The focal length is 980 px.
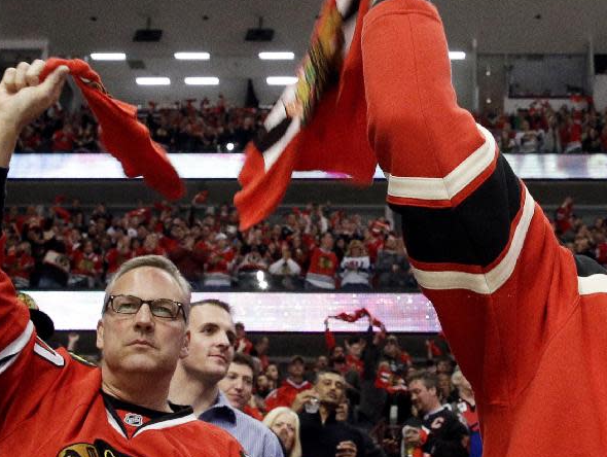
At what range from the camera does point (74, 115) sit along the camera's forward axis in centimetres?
2322

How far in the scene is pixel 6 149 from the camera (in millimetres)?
2035

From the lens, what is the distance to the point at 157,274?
2.42m

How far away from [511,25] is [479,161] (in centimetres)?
2226

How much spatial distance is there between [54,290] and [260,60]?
33.7 feet

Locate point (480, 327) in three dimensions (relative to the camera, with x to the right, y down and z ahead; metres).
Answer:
(0.20, 0.11, 1.11)

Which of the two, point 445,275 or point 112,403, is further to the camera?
point 112,403

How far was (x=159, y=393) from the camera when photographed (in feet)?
7.55

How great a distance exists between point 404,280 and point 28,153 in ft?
32.1

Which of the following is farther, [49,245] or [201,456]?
[49,245]

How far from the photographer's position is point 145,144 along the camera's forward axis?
92.4 inches

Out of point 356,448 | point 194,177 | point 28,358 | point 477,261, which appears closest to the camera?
point 477,261

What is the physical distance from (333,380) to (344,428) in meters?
0.30

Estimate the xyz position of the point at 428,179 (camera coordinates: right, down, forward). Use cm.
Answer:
(13, -5, 105)

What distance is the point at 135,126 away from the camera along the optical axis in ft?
7.58

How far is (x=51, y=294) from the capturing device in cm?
1575

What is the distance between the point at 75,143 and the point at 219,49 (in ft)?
15.1

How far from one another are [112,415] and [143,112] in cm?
2125

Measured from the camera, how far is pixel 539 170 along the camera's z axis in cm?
1949

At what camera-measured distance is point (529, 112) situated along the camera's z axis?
69.0 ft

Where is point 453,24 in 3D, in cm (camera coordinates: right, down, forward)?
(340, -460, 2232)

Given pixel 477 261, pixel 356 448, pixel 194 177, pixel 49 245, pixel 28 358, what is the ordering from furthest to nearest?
pixel 194 177 → pixel 49 245 → pixel 356 448 → pixel 28 358 → pixel 477 261

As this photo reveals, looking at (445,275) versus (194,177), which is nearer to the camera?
(445,275)
